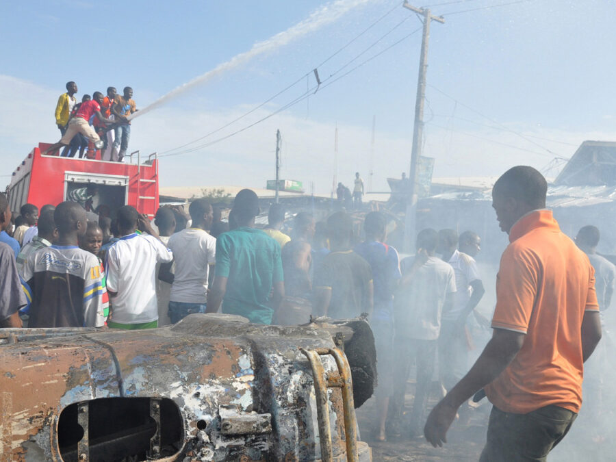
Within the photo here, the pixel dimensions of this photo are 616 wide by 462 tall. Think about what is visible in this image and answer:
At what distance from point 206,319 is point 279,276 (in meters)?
2.20

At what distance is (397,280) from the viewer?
559cm

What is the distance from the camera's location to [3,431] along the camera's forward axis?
1537mm

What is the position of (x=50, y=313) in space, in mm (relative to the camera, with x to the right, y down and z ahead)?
(-1776, 569, 3718)

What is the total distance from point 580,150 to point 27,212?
17.0 metres

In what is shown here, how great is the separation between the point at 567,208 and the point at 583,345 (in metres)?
13.7

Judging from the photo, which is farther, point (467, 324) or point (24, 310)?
point (467, 324)

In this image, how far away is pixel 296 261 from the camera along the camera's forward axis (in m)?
5.39

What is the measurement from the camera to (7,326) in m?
3.41

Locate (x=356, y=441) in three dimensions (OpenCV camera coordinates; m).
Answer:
(0.17, 0.74, 1.86)

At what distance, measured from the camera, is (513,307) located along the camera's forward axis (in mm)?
2377

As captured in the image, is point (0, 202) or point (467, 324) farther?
point (467, 324)

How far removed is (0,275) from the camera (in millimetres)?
3292

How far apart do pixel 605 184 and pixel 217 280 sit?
648 inches

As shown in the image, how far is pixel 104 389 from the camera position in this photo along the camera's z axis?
1.67 meters

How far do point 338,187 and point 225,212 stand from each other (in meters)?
8.23

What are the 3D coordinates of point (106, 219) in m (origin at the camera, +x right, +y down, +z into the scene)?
(-2.74, -0.16, 7.29)

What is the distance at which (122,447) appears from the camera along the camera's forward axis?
1.73 meters

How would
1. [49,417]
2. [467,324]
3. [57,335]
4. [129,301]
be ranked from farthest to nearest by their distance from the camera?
[467,324], [129,301], [57,335], [49,417]

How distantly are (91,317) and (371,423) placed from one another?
3.02 meters

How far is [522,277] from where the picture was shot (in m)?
2.41

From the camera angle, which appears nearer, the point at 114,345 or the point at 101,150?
the point at 114,345

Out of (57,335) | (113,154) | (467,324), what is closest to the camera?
(57,335)
